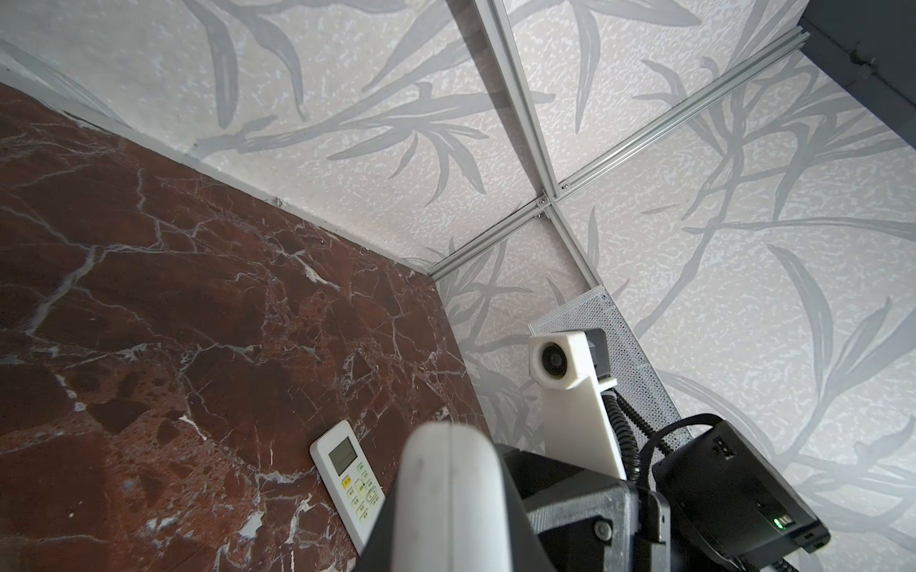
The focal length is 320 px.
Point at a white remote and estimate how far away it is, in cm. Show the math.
Position in the image: (338, 457)
Edges: (331, 496), (374, 476)
Apparent span = √((374 - 331)² + (496 - 476)²) = 47 px
True span ≈ 5.4 cm
Depth = focal length × true span / apparent span = 320 × 5.4 / 47 = 36.8 cm
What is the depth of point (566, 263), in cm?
80.7
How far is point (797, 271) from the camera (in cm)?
61.7
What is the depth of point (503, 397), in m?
0.811
